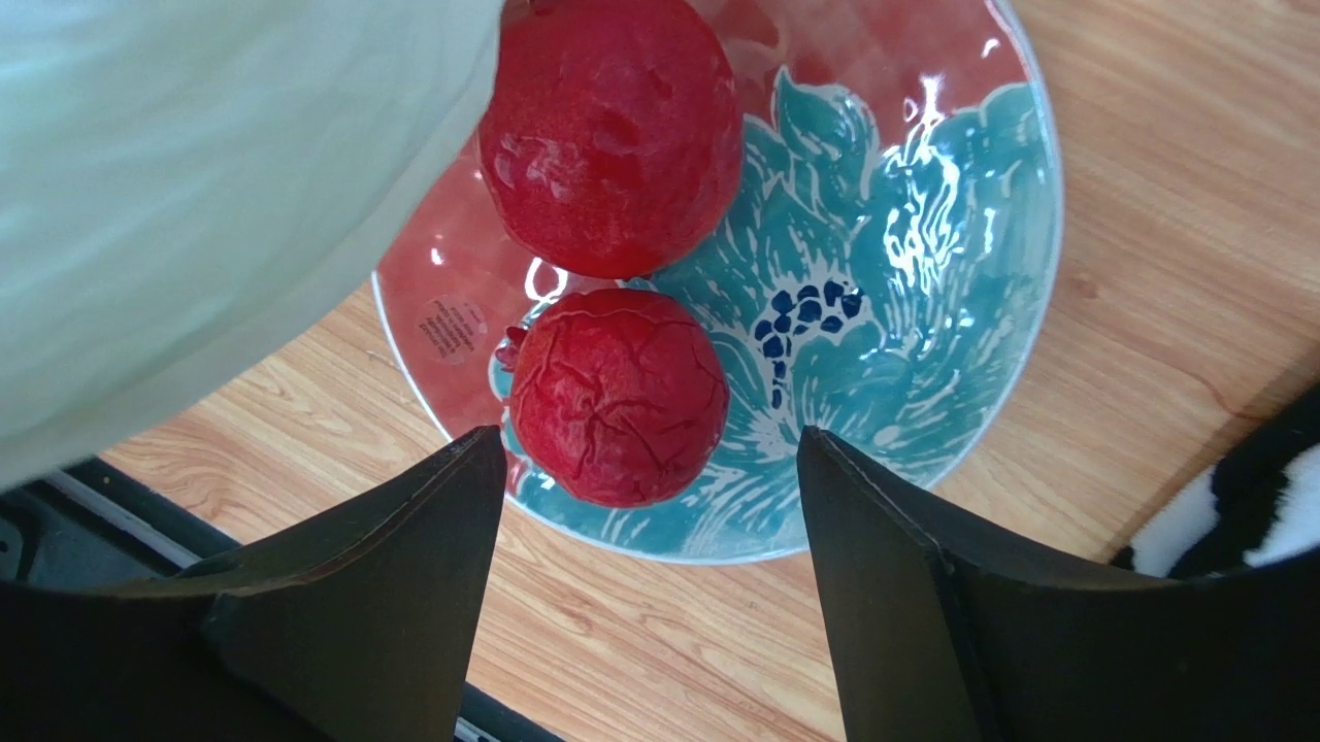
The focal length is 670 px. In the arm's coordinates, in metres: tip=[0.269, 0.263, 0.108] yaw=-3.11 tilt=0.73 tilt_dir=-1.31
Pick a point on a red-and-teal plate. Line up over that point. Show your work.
Red-and-teal plate: at (915, 278)
Going straight down, the gripper lands at: (666, 421)
Gap right in the picture ≈ 0.068 m
Gap up in the picture ≈ 0.034 m
Picture right, in the arm's axes = (cos(yaw), sin(yaw)) = (cos(-3.11), sin(-3.11)) = (-1.000, -0.032)
Picture up, in the arm's axes = (-sin(yaw), cos(yaw)) = (0.032, -1.000)
Move = gap right × picture right + gap up × picture up = 0.068 × (-1.000, -0.032) + 0.034 × (0.032, -1.000) = (-0.067, -0.036) m
New position = tip + move = (0.269, 0.263) + (-0.067, -0.036) = (0.202, 0.227) m
Length of the move = √((-0.067)² + (-0.036)²) = 0.076 m
Lined up before the move (within 0.02 m)? 0.076 ≥ 0.02, so no
